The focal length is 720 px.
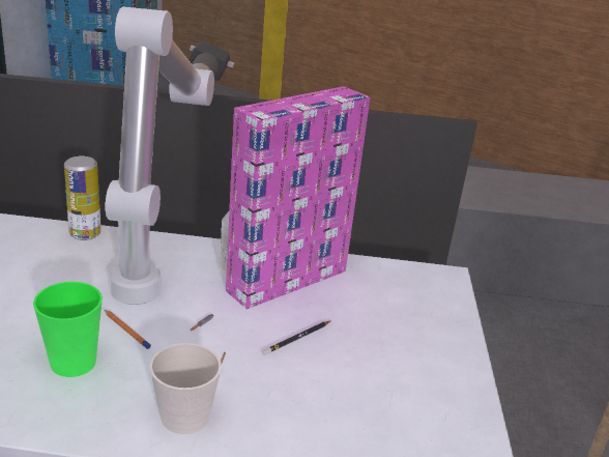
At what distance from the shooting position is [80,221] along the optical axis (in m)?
1.167

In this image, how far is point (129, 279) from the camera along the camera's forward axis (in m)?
1.038

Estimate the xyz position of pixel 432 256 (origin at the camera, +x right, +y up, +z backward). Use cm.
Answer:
(25.7, -5.7, -148.3)

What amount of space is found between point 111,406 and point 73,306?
0.146m

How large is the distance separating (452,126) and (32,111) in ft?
2.647

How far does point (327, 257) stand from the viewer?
113.4cm

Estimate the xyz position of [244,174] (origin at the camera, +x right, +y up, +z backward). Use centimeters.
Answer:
(-8.1, 7.3, -97.6)

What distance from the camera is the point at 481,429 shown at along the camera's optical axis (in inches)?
35.18

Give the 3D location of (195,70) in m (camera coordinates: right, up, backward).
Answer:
(-0.172, 0.247, -1.126)

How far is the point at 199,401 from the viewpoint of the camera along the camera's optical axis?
805 mm

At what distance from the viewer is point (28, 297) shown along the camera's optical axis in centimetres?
103.4

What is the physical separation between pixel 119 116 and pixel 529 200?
176.1 centimetres

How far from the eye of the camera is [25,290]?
41.28 inches

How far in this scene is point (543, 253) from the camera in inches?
104.56

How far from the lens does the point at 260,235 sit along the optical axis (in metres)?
1.014
